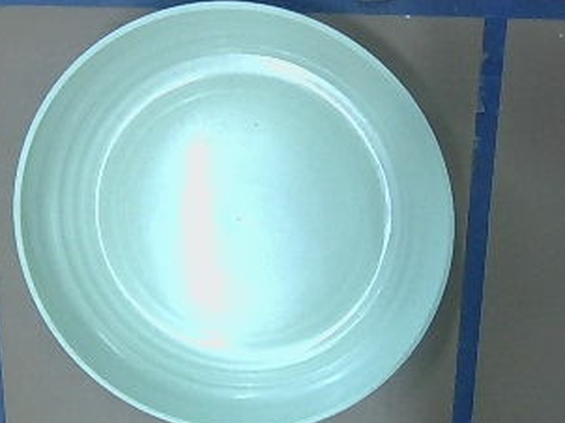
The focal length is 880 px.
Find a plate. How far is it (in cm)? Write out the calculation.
Pixel: (236, 212)
Edge pixels: (15, 217), (451, 217)
Span in pixels = 451 − 15 = 436 px
Physical span ≈ 19.5 cm
Depth = focal length × physical span ÷ span in pixels = 880 × 19.5 ÷ 436 = 39.4 cm
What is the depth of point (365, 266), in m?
0.41
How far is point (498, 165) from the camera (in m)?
0.40
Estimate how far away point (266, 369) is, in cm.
42.2
